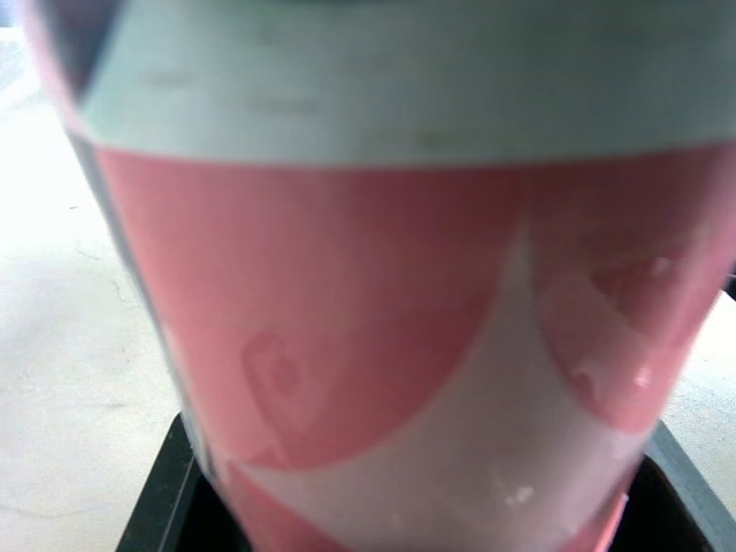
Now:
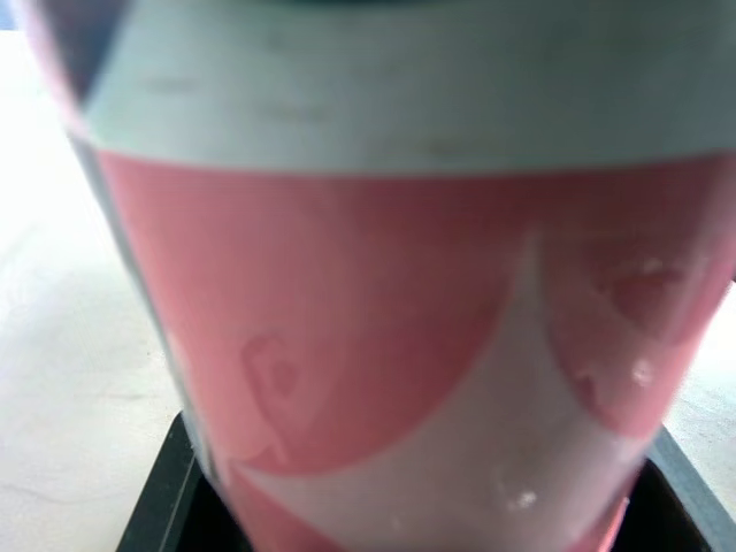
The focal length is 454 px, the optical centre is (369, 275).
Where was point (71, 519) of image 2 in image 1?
[57, 535]
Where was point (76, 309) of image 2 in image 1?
[51, 317]
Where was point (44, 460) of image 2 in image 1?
[25, 476]
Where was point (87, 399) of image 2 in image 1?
[68, 410]
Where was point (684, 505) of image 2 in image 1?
on the gripper
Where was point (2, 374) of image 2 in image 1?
out of view
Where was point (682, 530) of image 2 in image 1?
on the gripper
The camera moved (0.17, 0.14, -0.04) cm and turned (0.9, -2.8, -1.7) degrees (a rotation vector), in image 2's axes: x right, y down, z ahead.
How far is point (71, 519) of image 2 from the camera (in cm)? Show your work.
Same point in image 1: (57, 535)
Lens distortion: small
Corrected for the turn = (57, 535) rotated by (-0.9, 2.8, 1.7) degrees = (79, 527)
Disparity in x = 79 - 71 = 8 px, too small to triangulate
Depth ≈ 9.1 cm
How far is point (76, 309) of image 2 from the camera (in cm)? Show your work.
Same point in image 1: (51, 317)
Lens distortion: small
Corrected for the turn = (51, 317) rotated by (-0.9, 2.8, 1.7) degrees = (81, 314)
Disparity in x = 81 - 76 = 5 px, too small to triangulate
Depth ≈ 14.1 cm
